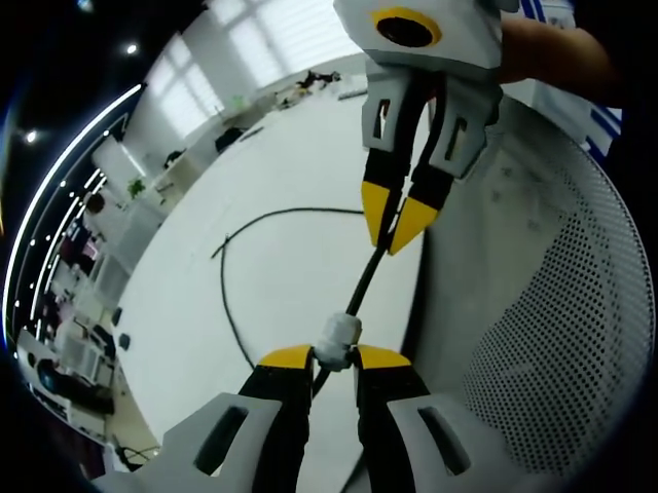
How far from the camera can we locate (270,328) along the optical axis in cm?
31.6

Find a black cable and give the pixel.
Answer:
[225,298]

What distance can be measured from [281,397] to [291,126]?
1.055 meters

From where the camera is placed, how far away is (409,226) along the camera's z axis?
12.7cm

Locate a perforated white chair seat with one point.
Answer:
[555,340]

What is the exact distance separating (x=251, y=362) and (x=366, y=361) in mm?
275

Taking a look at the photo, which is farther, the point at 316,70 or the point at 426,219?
the point at 316,70

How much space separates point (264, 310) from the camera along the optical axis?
0.340m

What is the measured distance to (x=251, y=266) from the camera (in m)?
0.414

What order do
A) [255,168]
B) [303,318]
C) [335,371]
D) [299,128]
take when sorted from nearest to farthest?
[335,371], [303,318], [255,168], [299,128]

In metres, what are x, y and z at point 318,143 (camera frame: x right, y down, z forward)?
(-0.046, -0.344, 0.653)

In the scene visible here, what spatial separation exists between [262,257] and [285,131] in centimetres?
71.6

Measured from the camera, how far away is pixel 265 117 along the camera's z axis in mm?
1306

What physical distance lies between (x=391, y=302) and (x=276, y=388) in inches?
9.31

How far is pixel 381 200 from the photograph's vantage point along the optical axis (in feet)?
0.438

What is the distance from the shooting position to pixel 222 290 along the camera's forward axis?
1.333ft

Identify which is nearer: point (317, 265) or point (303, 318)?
point (303, 318)

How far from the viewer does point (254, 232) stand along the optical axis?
47.7 centimetres

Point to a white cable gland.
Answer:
[338,337]

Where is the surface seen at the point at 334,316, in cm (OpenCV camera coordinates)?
(0.1, 3.8, 11.9)
